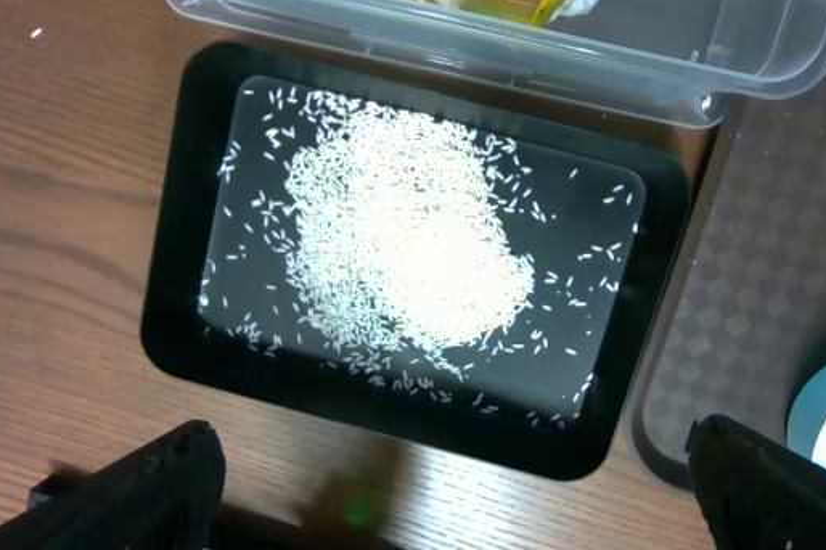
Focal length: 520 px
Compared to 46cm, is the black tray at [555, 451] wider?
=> no
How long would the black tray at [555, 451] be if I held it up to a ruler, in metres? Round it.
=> 0.28
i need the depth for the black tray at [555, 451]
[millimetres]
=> 313
